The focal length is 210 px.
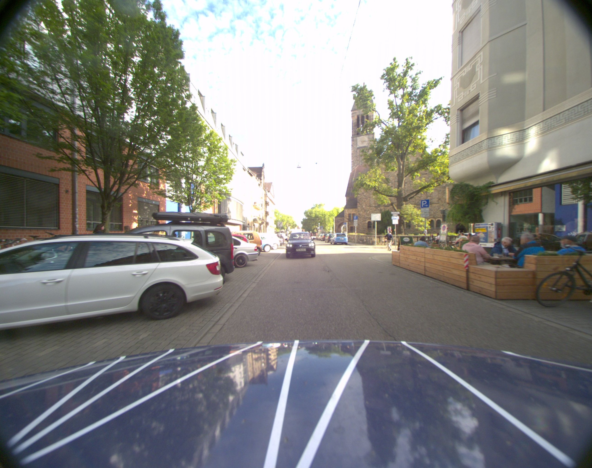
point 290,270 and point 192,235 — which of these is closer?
point 192,235

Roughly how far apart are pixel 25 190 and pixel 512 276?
56.7ft

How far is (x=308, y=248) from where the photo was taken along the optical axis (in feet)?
42.4

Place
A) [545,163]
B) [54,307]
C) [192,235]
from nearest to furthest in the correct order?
1. [54,307]
2. [192,235]
3. [545,163]

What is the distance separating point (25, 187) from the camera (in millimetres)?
9017

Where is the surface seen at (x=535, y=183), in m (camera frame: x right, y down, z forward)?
(7.98, -1.77, 6.95)

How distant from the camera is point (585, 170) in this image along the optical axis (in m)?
5.81

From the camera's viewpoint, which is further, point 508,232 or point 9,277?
point 508,232

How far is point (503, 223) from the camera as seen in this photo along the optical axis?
27.5 feet

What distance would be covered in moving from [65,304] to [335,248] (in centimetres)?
1887

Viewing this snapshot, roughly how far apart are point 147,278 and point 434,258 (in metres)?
7.24

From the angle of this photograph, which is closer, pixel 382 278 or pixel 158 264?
pixel 158 264

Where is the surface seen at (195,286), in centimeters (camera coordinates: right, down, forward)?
(-189, 94, 386)

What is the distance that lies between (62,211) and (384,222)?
126 ft

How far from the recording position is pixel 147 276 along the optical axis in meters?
3.52

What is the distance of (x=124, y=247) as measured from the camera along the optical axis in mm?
3659

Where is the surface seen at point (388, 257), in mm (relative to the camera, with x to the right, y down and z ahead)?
(5975, 1359, 13557)

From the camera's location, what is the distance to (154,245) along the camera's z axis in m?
3.98

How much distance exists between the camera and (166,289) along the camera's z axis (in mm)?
3612

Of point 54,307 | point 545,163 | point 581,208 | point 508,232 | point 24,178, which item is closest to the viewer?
point 54,307

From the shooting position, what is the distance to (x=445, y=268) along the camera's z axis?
583cm

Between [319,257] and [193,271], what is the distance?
398 inches

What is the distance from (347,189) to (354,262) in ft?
150
